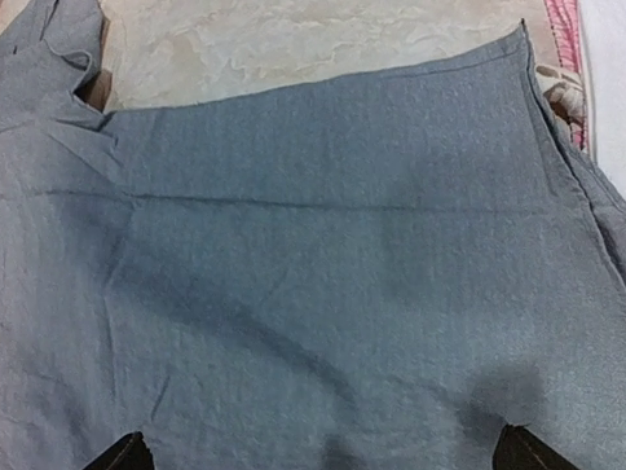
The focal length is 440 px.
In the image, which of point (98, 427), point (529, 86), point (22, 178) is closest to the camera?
point (529, 86)

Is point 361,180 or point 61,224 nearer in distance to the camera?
point 361,180

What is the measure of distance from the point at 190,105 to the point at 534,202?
24.2 cm

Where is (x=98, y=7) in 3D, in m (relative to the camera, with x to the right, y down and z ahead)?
(-0.219, -0.232, 0.374)

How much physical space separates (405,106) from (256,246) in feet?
0.41

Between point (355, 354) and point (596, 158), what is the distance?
0.16 meters

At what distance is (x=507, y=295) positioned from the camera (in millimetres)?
215

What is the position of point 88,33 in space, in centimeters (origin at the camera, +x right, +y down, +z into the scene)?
(-21.9, -19.6, 36.1)

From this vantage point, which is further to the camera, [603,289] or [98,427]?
[98,427]

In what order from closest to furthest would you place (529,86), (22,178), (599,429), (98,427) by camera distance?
(599,429) < (529,86) < (98,427) < (22,178)

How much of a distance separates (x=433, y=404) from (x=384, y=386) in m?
0.03

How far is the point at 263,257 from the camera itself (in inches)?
10.36

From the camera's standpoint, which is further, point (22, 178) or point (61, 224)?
point (22, 178)

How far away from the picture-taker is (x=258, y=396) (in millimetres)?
243

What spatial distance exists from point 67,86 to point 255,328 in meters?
0.29

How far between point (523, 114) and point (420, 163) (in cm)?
6.9

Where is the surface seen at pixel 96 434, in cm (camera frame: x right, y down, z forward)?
(-15.6, 14.2, 26.9)

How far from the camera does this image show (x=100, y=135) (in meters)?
0.33

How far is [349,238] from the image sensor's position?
0.826ft

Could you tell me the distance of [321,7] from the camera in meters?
0.30

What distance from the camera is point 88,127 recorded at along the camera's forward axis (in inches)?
13.00

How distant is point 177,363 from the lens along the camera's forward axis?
26.3 cm

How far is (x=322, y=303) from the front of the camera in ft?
0.81
